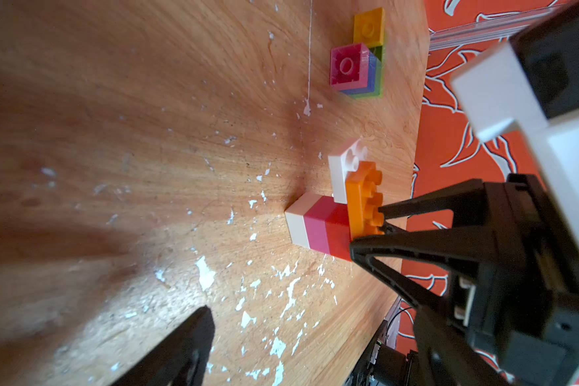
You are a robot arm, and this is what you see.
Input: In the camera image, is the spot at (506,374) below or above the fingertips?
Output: below
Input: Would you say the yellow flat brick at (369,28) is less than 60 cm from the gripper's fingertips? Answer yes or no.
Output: yes
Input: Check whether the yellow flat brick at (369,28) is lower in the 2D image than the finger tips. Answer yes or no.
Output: no
